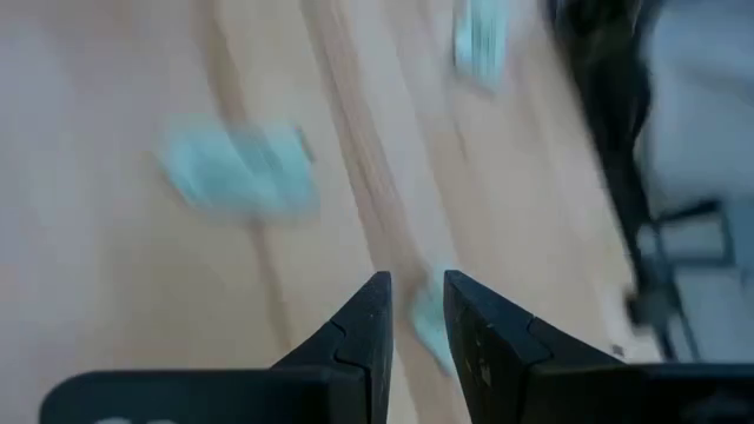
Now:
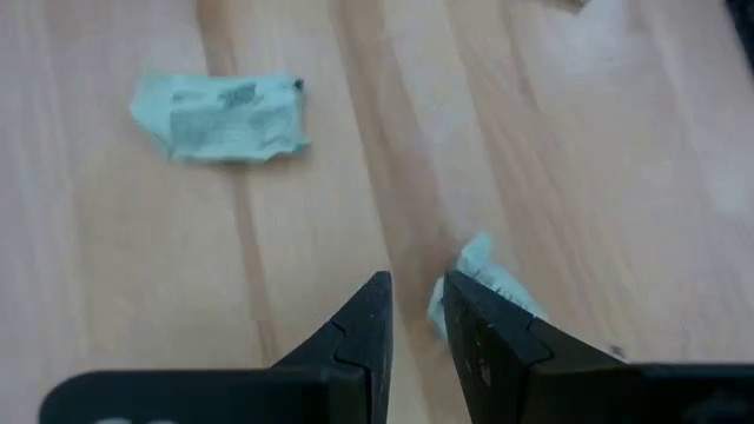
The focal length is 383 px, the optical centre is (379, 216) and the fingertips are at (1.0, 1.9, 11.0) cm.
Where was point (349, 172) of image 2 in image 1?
[343, 212]
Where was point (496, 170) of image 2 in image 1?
[447, 214]
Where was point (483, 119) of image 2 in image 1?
[437, 175]
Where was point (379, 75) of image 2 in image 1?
[360, 131]
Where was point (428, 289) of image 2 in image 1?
[409, 310]
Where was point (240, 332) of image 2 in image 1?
[264, 343]
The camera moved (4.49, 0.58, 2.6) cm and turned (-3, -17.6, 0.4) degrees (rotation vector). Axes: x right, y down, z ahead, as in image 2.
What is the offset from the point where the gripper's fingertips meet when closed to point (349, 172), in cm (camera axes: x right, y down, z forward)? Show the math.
Same point in image 1: (343, 212)
Lens distortion: small
Without the rotation = (343, 212) rotated by (3, 17.6, -0.4) degrees = (462, 191)
Shift in x = 462 - 349 = 113 px
Pixels from centre = 462 - 379 = 83 px
Depth = (focal length * move right - pixels from centre * move ahead) / shift = (383 * 4.49 - 83 * 2.6) / 113 = (1719.67 - 215.8) / 113 = 1503.87 / 113 = 13.3 cm
Right of the camera = (x - centre x) * depth / focal length = (349 - 379) * 13.3 / 383 = -1.0 cm
Down from the camera = (y - centre y) * depth / focal length = (172 - 216) * 13.3 / 383 = -1.5 cm
From the fingertips = (right, down, depth) - fingertips = (-1.0, -1.5, 13.3) - (1.0, 1.9, 11.0) = (-2.0, -3.4, 2.3) cm
Between the fingers? no
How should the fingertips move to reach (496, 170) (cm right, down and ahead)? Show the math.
Same point in image 1: (447, 214)
Lens distortion: small
Without the rotation = (447, 214) rotated by (3, 17.6, -0.4) degrees = (580, 191)
Shift in x = 580 - 496 = 84 px
Pixels from centre = 580 - 379 = 201 px
Depth = (focal length * move right - pixels from centre * move ahead) / shift = (383 * 4.49 - 201 * 2.6) / 84 = (1719.67 - 522.6) / 84 = 1197.07 / 84 = 14.3 cm
Right of the camera = (x - centre x) * depth / focal length = (496 - 379) * 14.3 / 383 = 4.4 cm
Down from the camera = (y - centre y) * depth / focal length = (170 - 216) * 14.3 / 383 = -1.7 cm
From the fingertips = (right, down, depth) - fingertips = (4.4, -1.7, 14.3) - (1.0, 1.9, 11.0) = (3.4, -3.6, 3.3) cm
Between the fingers? no
